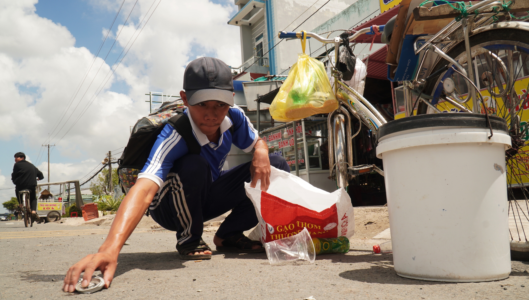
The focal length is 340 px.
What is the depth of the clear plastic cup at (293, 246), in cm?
192.5
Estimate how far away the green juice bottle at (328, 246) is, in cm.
205.7
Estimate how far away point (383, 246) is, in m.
2.086
